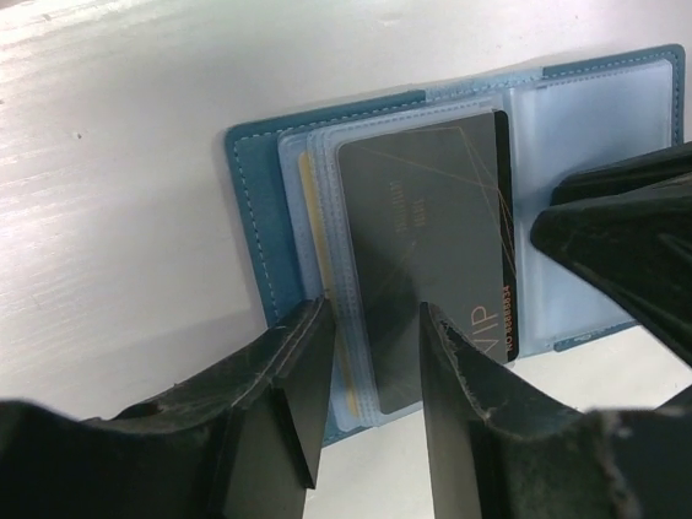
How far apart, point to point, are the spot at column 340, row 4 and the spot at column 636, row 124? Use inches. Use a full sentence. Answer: Going straight from the spot at column 340, row 4 to the spot at column 636, row 124 covers 4.6in.
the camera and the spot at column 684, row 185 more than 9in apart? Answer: no
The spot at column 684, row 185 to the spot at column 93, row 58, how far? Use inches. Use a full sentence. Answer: As the crow flies, the spot at column 684, row 185 to the spot at column 93, row 58 is 5.7in.
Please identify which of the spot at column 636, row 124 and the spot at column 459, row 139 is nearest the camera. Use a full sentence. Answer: Between the spot at column 459, row 139 and the spot at column 636, row 124, the nearer to the camera turns out to be the spot at column 459, row 139.
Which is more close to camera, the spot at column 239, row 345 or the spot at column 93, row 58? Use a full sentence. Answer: Comparing how far the spot at column 239, row 345 and the spot at column 93, row 58 are from the camera, the nearer is the spot at column 93, row 58.
